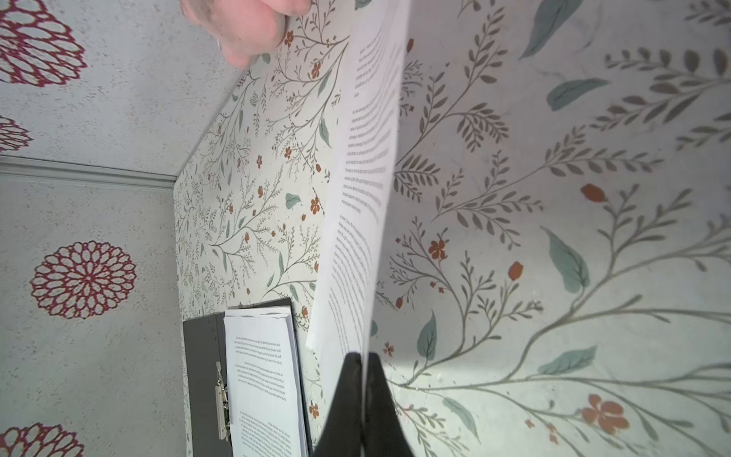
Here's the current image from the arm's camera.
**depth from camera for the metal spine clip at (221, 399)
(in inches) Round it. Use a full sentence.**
The metal spine clip at (221, 399) sits 16in from the camera.

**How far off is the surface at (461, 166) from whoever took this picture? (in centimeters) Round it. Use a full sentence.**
Measured from the camera, the surface at (461, 166) is 16cm away.

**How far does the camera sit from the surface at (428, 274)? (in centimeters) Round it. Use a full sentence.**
The depth of the surface at (428, 274) is 18cm.

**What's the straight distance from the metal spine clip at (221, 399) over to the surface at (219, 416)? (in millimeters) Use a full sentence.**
Measured in 3D, the distance from the metal spine clip at (221, 399) to the surface at (219, 416) is 22mm.

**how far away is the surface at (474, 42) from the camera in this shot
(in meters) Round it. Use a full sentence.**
From where the picture was taken, the surface at (474, 42) is about 0.16m away.

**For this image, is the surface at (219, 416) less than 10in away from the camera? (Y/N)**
N.

